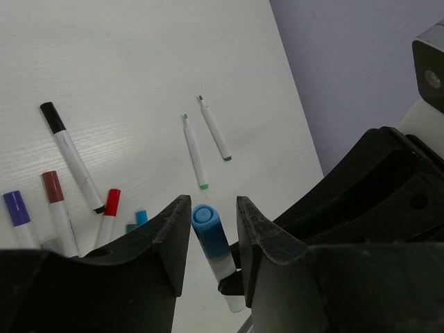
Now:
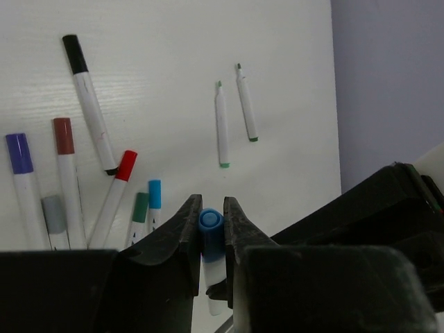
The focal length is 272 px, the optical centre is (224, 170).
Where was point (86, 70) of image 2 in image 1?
[64, 128]
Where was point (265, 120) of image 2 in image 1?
[235, 139]
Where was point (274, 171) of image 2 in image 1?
[254, 184]
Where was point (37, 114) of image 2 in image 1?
[27, 173]
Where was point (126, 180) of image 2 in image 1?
[114, 215]
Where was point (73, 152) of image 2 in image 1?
[62, 199]
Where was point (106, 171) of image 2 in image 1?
[95, 210]
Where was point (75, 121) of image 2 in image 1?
[61, 172]
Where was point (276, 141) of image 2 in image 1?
[250, 156]
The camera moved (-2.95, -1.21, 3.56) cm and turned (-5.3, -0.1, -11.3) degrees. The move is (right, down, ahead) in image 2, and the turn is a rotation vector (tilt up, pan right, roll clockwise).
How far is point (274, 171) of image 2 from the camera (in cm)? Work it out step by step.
Match in image 1: (254, 184)
Lens distortion: small
With the camera's turn undone = (254, 184) rotated by (5.3, 0.1, 11.3) degrees = (254, 165)
Shift in x = 254 - 274 = -20 px
Pixels from centre = 254 - 224 = 30 px
Depth = (focal length * move right - pixels from centre * move ahead) / shift = (272 * (-2.95) - 30 * 3.56) / (-20) = (-802.4 - 106.8) / (-20) = -909.2 / (-20) = 45.5 cm
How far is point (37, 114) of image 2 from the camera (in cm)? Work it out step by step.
Match in image 1: (27, 173)
Lens distortion: small
With the camera's turn undone = (27, 173) rotated by (5.3, 0.1, 11.3) degrees = (32, 109)
Shift in x = 32 - 37 = -5 px, too small to triangulate
Depth by eye ≈ 21.1 cm
